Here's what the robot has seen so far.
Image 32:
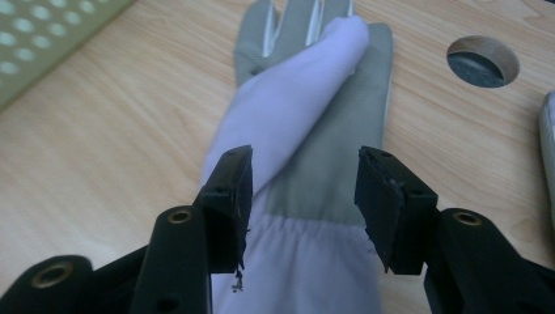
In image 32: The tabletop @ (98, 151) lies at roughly 0.201 meters from the camera.
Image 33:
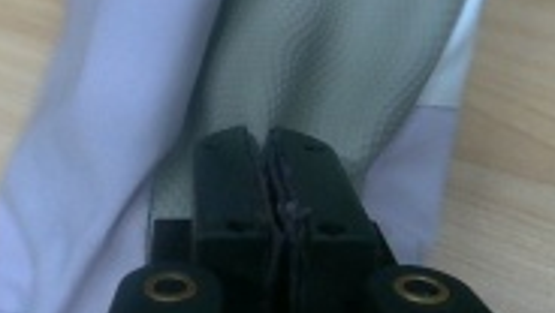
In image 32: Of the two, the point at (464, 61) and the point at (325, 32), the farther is the point at (464, 61).
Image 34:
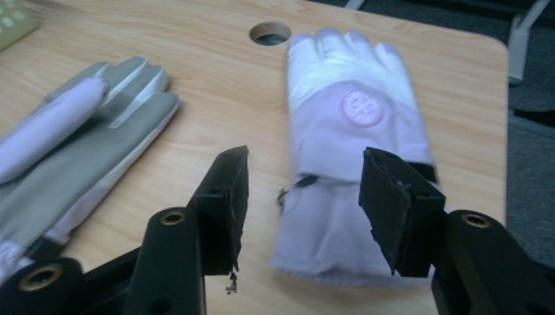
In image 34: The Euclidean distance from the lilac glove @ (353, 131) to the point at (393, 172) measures 0.115 meters.
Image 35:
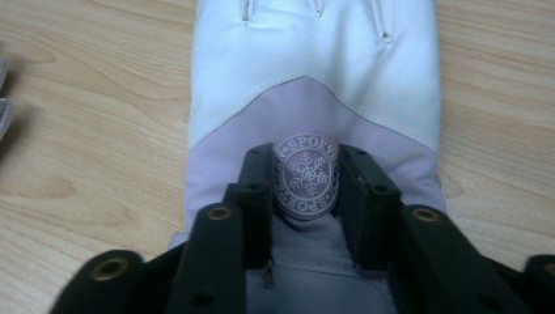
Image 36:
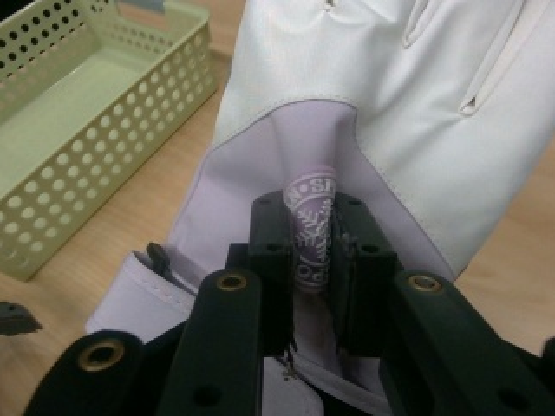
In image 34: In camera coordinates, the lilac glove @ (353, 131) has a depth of 0.195 meters.
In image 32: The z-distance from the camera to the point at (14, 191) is 0.192 meters.
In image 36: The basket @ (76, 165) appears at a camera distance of 0.294 meters.
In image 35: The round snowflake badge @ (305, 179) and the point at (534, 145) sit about 0.106 meters from each other.
